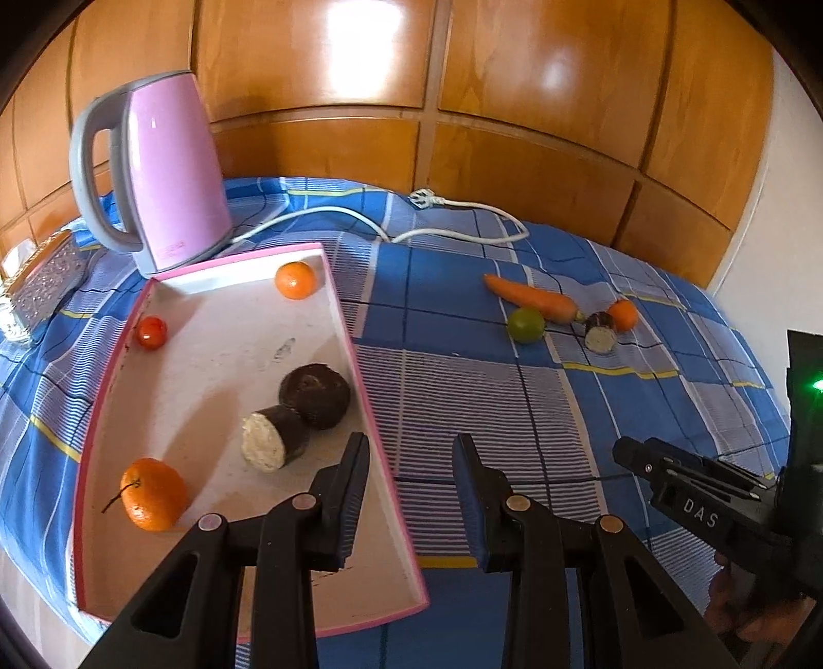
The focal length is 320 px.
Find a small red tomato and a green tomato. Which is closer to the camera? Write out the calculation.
Small red tomato: pixel (153, 331), depth: about 19.9 cm
Green tomato: pixel (527, 323), depth: about 25.7 cm
Compare the depths: 19.9 < 25.7
Answer: small red tomato
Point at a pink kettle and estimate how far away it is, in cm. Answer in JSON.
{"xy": [167, 182], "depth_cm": 21.8}
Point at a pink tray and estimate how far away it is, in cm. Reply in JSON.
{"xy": [175, 403], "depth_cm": 17.8}
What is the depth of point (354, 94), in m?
0.333
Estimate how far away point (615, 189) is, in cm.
41.5
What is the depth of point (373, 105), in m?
0.350
